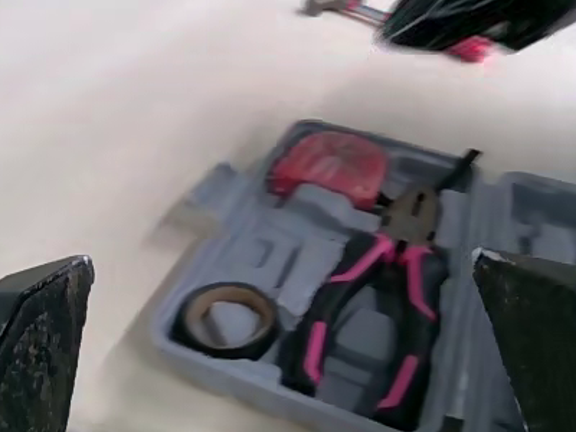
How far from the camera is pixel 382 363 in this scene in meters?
0.226

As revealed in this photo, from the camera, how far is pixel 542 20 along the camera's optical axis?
26.9cm

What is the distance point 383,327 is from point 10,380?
0.190 metres

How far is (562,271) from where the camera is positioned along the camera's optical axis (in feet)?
0.279

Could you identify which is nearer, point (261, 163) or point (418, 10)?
point (418, 10)

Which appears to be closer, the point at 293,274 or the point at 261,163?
the point at 293,274

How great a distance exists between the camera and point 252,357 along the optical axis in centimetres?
21.8

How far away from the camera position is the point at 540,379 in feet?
0.279

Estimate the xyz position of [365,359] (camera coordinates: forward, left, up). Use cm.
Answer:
(22.6, -3.0, -5.6)

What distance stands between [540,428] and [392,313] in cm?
16.1

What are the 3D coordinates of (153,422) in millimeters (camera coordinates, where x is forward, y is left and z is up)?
(200, 48, -74)

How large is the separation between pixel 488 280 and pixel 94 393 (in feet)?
0.527

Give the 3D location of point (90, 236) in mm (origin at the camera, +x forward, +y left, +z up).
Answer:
(268, 96, -10)

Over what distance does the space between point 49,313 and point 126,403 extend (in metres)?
0.140

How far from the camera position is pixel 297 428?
0.208m

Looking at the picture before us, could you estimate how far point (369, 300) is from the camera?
0.820 ft

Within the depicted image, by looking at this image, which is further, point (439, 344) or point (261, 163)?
point (261, 163)

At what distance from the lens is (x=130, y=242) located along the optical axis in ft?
0.882

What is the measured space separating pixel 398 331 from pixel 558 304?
160 millimetres

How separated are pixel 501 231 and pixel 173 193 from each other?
16.5 cm

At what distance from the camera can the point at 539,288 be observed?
0.280ft
